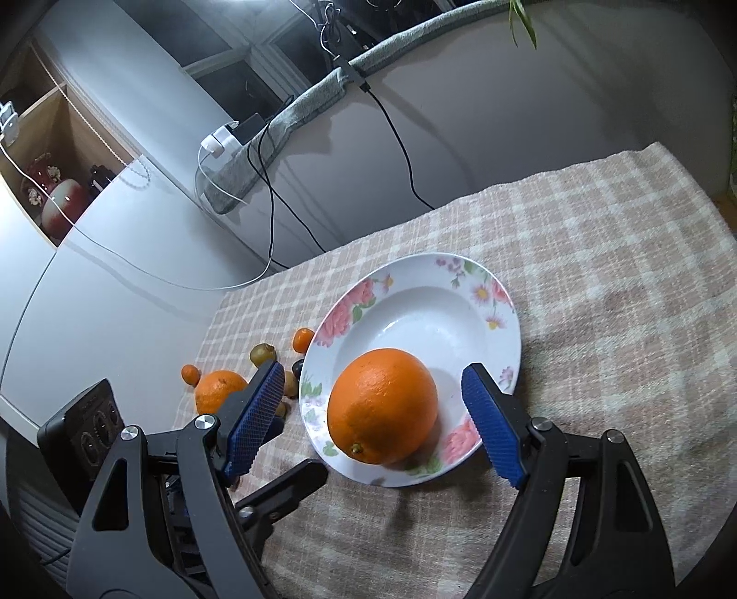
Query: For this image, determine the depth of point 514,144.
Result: Around 13.9 inches.
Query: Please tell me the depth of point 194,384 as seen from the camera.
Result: It's 17.3 inches away.
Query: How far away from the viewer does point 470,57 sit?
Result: Looks like 10.3 inches.
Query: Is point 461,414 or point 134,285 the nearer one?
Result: Should be point 461,414.
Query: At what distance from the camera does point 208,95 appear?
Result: 23.6 inches from the camera.
